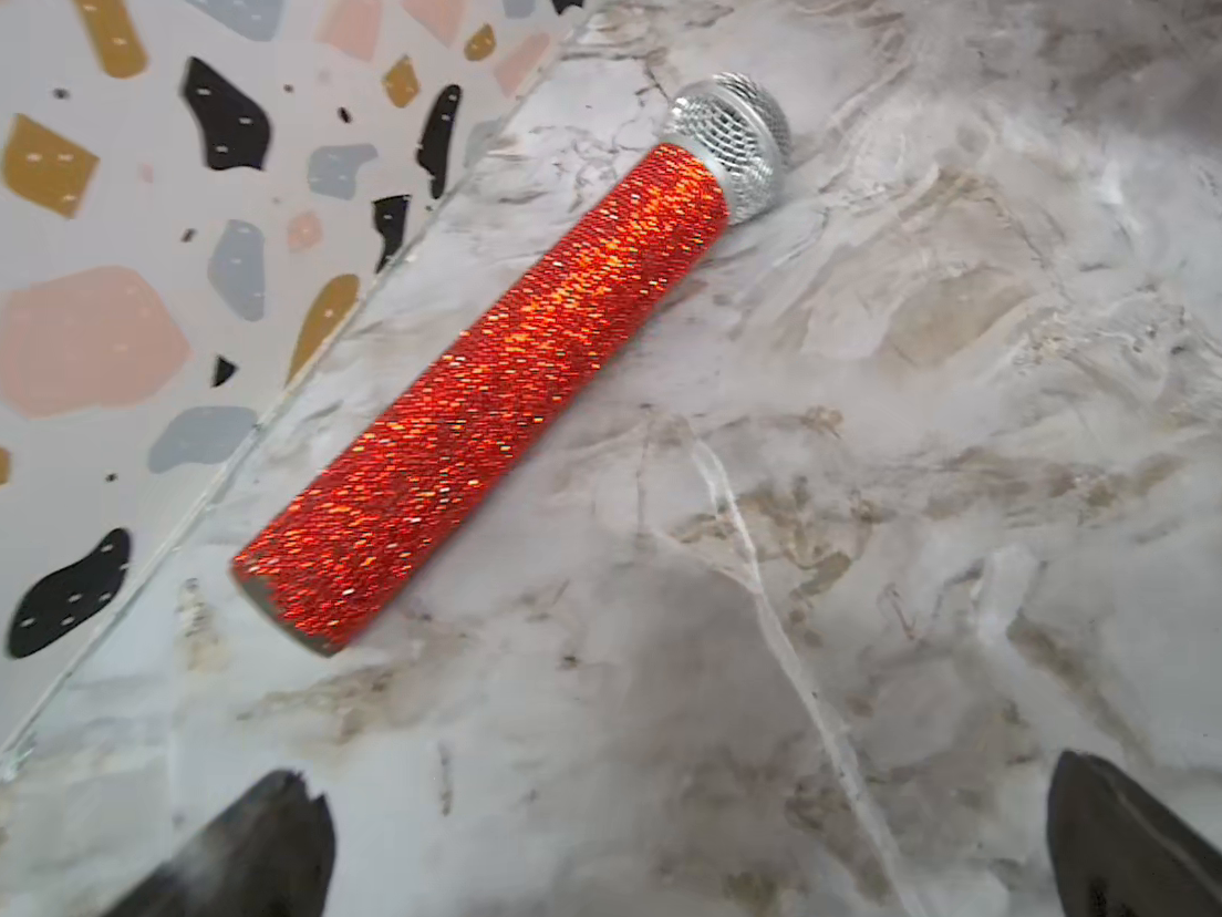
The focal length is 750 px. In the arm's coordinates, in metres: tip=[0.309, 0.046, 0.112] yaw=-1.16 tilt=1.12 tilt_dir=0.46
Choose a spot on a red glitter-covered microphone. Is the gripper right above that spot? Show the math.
Red glitter-covered microphone: pixel (489, 388)
Going straight down, the gripper lands at: (730, 886)
Offset right in the image ≈ -0.067 m
Offset up in the image ≈ 0.115 m
Image right, in the arm's axes = (cos(yaw), sin(yaw)) = (cos(-1.16), sin(-1.16)) = (0.399, -0.917)
Image up, in the arm's axes = (-sin(yaw), cos(yaw)) = (0.917, 0.399)
Move = offset right · image right + offset up · image up = -0.067 · (0.399, -0.917) + 0.115 · (0.917, 0.399) = (0.079, 0.107) m
Goal = tip + move = (0.309, 0.046) + (0.079, 0.107) = (0.388, 0.153) m
Length of the move = √(0.079² + 0.107²) = 0.133 m
Lined up (within 0.02 m)? 0.133 ≥ 0.02, so no
